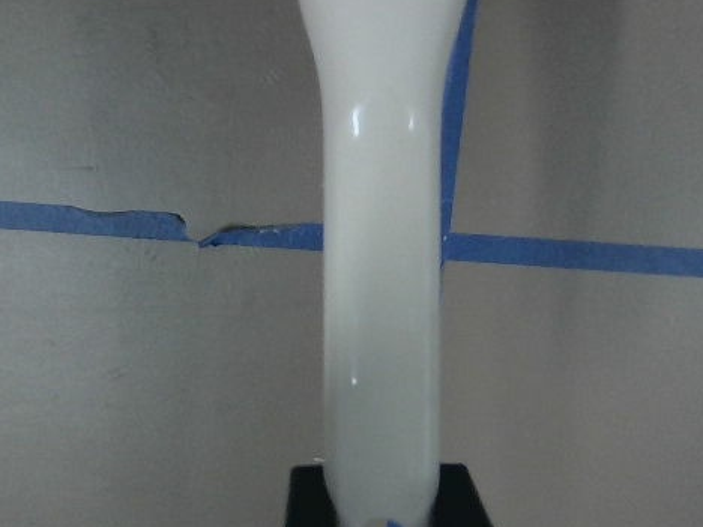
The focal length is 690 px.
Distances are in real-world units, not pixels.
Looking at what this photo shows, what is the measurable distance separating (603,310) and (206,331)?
0.14 metres

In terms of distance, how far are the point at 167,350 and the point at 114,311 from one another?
2.3cm

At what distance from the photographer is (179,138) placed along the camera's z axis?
223mm

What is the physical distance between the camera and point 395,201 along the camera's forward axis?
136 millimetres

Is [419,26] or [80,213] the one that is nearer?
[419,26]

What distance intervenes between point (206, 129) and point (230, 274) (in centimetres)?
5.0

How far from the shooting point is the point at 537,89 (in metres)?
0.21

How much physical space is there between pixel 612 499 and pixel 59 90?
24.7 centimetres

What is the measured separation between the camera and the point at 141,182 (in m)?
0.23

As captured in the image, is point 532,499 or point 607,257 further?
point 532,499

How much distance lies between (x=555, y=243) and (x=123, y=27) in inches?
6.06

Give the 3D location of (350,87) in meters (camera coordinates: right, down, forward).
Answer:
(0.000, -0.034, 0.135)

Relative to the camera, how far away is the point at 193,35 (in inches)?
8.33

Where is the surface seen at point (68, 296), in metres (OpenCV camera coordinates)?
(-0.101, 0.012, 0.245)

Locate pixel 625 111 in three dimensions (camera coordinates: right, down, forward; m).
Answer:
(0.085, -0.047, 0.216)

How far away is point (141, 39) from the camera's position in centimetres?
21.2

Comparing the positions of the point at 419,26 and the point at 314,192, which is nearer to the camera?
the point at 419,26

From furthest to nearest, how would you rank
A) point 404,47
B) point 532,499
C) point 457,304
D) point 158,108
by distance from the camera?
1. point 532,499
2. point 457,304
3. point 158,108
4. point 404,47

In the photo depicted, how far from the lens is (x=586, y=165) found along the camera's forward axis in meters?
0.22

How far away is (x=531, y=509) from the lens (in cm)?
27.2

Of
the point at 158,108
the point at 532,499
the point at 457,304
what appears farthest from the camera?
the point at 532,499

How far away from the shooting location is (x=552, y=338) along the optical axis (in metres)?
0.24

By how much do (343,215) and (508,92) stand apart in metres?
0.10
